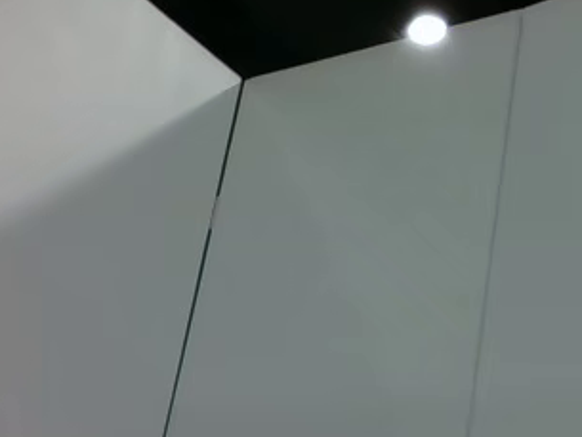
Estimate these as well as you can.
* **depth order the spot at (54, 134) vs the spot at (199, 16) - farther:** The spot at (199, 16).
* **lens-to-spot at (241, 281) distance:** 4.4 feet.
* **true distance the spot at (243, 157) to the spot at (241, 281):** 0.6 feet.
* **the spot at (449, 12) depth:** 12.2 feet.
